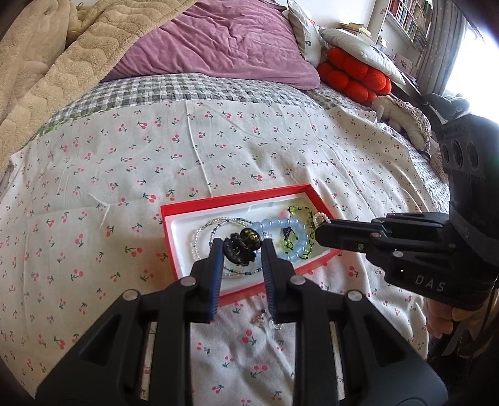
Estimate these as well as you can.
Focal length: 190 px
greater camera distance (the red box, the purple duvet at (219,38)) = The purple duvet.
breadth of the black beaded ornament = 0.8 inches.
